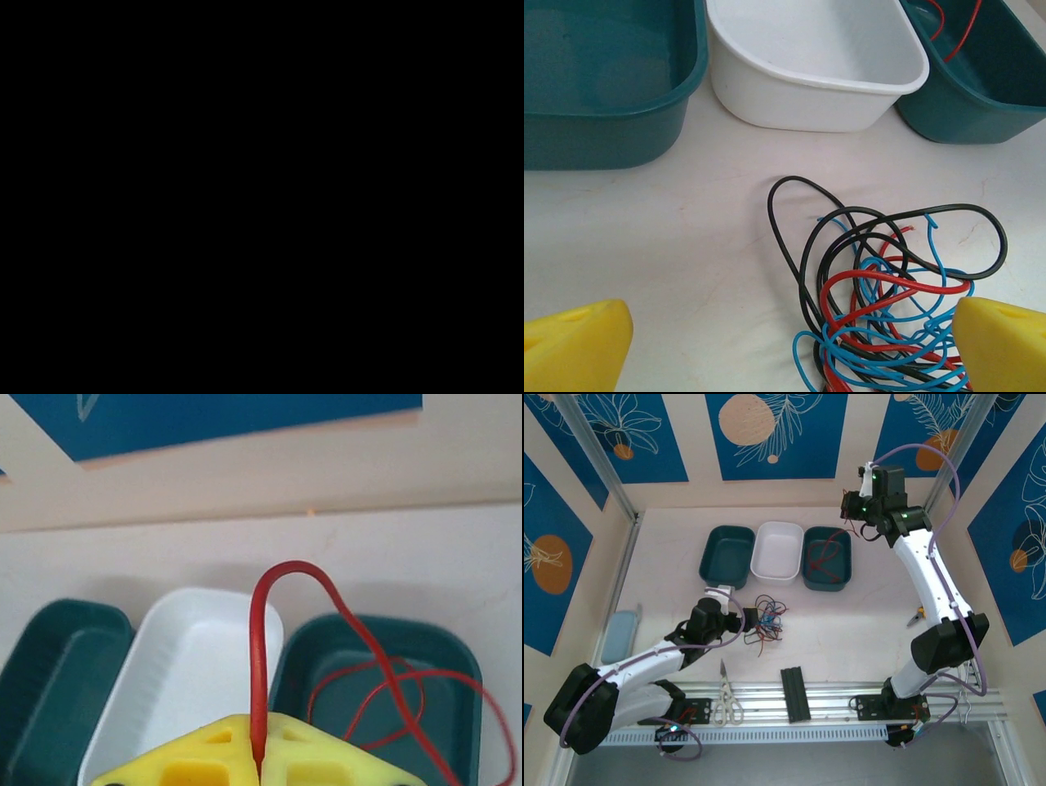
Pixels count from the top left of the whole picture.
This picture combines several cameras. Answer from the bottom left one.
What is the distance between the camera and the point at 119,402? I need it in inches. around 17.3 inches
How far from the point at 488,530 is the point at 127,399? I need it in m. around 0.399 metres
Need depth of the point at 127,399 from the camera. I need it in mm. around 435 millimetres
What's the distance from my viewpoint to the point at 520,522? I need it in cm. around 44.5 centimetres
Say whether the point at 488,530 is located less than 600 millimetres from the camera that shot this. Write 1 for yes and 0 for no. 1
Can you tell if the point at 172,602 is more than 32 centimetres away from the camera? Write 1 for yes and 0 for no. 1
